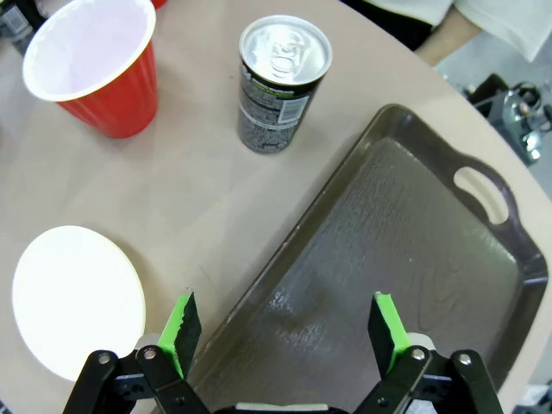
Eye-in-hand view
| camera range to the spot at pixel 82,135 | 9.4 inches |
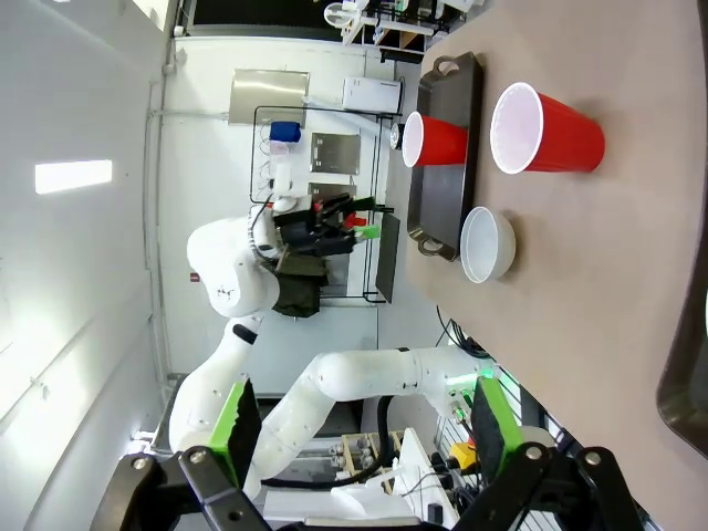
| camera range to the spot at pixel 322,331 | 199.5 inches |
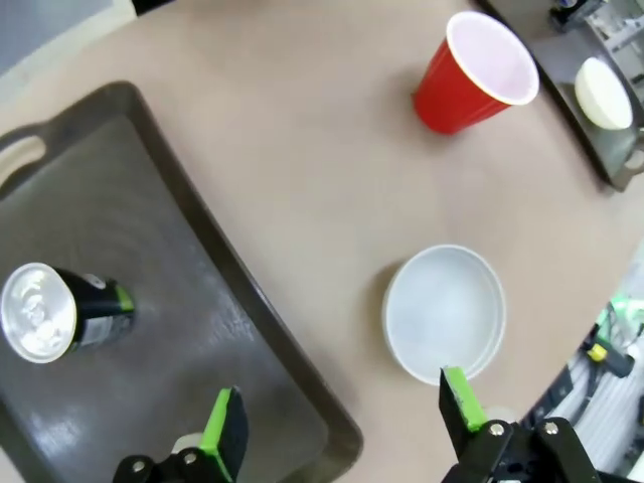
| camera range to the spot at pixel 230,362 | 11.2 inches |
